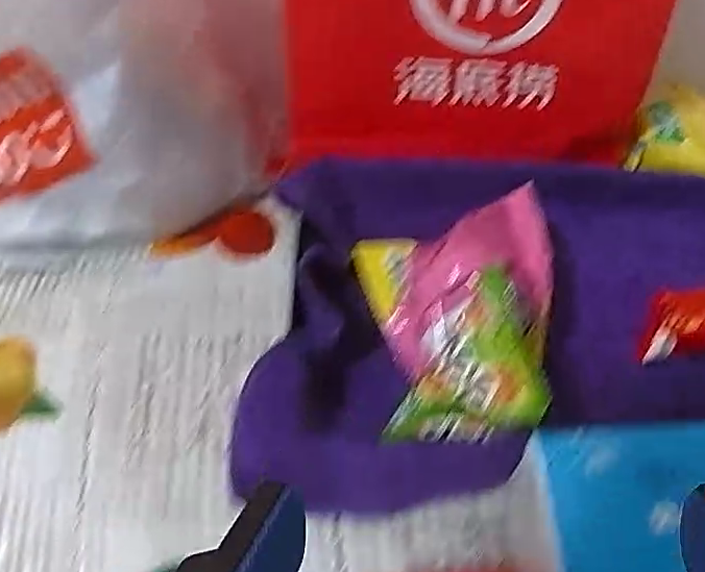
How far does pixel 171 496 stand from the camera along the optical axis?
281 millimetres

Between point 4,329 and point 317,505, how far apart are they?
9.01 inches

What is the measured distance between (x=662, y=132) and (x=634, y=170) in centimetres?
4.9

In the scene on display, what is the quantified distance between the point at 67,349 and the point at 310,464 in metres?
0.17

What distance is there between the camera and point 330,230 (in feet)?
1.20

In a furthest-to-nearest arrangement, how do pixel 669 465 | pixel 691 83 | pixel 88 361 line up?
pixel 691 83 > pixel 88 361 > pixel 669 465

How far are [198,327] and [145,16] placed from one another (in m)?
0.17

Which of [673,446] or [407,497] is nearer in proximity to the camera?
[673,446]

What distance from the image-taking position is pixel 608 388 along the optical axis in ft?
1.02

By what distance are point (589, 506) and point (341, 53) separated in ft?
0.90

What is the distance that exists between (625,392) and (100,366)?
0.28m

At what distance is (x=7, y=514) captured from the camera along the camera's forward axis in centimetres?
27.2

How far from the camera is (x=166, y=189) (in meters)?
0.37

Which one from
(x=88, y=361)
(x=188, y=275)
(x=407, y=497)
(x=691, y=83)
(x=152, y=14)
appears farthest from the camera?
(x=691, y=83)

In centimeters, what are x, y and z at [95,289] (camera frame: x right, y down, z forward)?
(-16.0, 0.0, 37.5)

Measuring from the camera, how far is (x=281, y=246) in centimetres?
39.9

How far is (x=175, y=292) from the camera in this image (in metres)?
0.37

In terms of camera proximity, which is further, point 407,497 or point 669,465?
point 407,497

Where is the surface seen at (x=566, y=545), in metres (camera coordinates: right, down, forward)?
(0.072, 0.091, 0.201)

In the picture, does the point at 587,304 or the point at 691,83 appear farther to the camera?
the point at 691,83

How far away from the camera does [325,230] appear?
0.37 metres

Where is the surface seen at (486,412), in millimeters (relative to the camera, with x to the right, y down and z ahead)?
(50, 48, 238)

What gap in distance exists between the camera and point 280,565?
9.9cm
